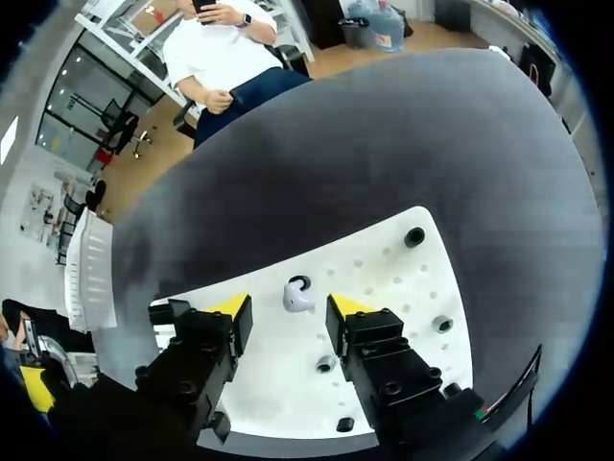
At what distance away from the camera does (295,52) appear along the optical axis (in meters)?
0.537

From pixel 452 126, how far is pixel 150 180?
228.9cm

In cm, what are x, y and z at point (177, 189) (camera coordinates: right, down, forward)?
(-15.4, -4.4, 23.0)

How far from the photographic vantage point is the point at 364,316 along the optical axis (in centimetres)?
8.1

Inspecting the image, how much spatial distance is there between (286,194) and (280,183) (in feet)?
0.040

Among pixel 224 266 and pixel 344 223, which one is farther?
pixel 224 266

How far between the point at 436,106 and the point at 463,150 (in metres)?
0.055

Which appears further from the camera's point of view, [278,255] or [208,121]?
[208,121]

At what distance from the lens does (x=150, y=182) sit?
1.658 m

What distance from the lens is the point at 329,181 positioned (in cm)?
15.6

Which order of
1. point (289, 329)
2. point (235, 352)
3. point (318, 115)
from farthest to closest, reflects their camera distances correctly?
point (318, 115) > point (289, 329) > point (235, 352)

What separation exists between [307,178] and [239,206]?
6.7 centimetres

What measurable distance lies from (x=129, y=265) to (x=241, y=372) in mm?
251

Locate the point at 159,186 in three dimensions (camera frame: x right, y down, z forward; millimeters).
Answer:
(-204, -56, 252)

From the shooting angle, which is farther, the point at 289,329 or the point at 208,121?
the point at 208,121

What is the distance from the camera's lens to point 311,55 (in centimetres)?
125.7

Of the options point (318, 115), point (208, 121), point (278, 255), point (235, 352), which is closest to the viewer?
point (235, 352)

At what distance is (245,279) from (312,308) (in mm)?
58

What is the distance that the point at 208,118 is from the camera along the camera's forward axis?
24.92 inches

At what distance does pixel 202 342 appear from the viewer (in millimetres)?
67

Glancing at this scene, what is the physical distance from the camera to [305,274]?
13.7 cm

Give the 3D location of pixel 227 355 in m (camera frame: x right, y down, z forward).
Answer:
(-0.028, 0.055, 0.069)

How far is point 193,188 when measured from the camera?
216mm
